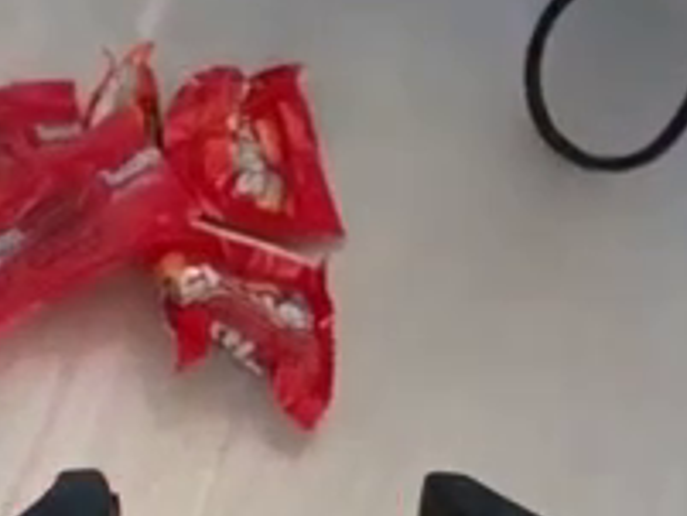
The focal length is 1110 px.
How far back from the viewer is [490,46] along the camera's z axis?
48.0 cm

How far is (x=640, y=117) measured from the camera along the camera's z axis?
0.477m

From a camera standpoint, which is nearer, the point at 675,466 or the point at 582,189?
the point at 675,466

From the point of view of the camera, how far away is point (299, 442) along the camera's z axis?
0.364 meters

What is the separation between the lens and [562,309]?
418 millimetres

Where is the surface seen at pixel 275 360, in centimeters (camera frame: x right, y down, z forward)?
(-2.3, 3.3, 35.6)

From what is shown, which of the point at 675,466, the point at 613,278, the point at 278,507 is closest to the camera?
the point at 278,507

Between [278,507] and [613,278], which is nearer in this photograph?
[278,507]

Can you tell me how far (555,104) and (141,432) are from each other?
22.3cm

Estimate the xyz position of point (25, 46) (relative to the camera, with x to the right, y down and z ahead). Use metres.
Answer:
(-0.125, -0.083, 0.424)

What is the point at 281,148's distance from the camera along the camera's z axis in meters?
0.415

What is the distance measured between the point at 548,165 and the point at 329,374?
13.9cm

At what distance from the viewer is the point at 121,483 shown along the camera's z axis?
0.341 m

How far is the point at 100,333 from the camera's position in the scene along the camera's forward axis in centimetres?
36.7

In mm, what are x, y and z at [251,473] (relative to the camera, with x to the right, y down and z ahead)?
(-30, 69, 354)

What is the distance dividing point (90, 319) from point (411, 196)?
132mm

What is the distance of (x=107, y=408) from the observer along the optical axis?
35.3cm

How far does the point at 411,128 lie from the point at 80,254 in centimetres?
15.3

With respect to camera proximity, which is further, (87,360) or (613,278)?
(613,278)

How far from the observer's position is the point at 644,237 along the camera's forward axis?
444 mm

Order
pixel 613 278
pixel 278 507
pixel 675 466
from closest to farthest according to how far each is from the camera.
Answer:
pixel 278 507 < pixel 675 466 < pixel 613 278

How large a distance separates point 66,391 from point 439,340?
13.1 centimetres

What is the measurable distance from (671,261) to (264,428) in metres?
0.173
